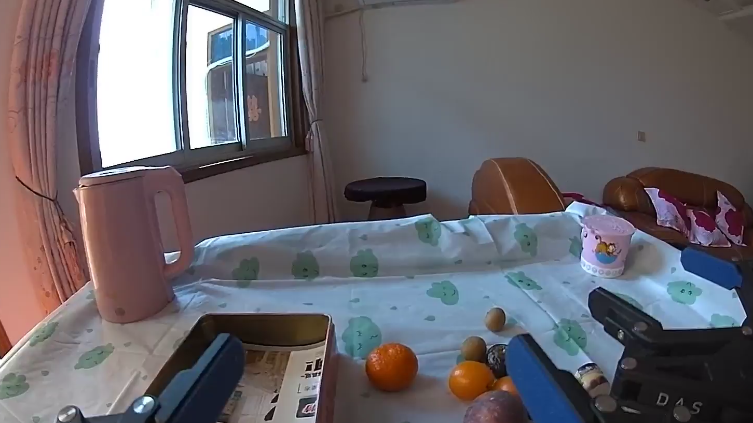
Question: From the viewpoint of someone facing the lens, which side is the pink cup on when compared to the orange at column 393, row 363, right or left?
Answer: Left

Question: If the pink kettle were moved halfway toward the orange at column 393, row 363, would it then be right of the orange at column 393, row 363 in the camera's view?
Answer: No

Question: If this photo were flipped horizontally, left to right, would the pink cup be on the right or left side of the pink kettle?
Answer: Left

